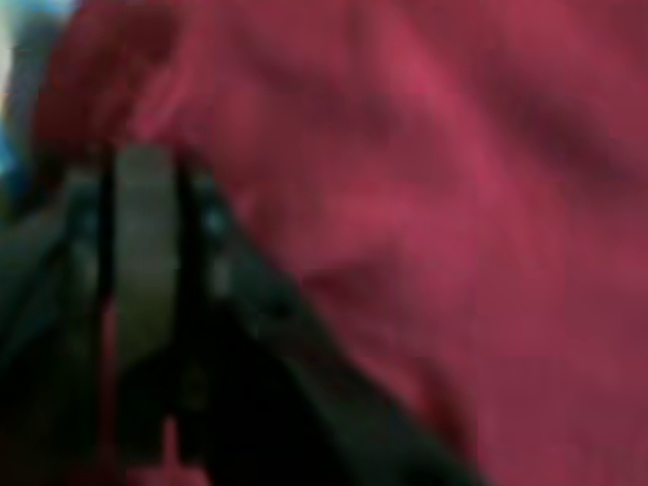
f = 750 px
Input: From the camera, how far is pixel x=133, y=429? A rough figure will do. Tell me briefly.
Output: It's 10 cm away.
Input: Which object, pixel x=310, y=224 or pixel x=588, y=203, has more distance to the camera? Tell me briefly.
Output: That would be pixel x=588, y=203.
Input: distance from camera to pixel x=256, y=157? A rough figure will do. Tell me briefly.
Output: 15 cm, roughly.
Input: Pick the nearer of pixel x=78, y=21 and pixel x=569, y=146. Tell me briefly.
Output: It's pixel x=78, y=21.
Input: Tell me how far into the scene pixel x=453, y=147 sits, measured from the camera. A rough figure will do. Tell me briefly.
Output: Somewhere near 17 cm.
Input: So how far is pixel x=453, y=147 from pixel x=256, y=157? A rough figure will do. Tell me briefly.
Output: approx 5 cm
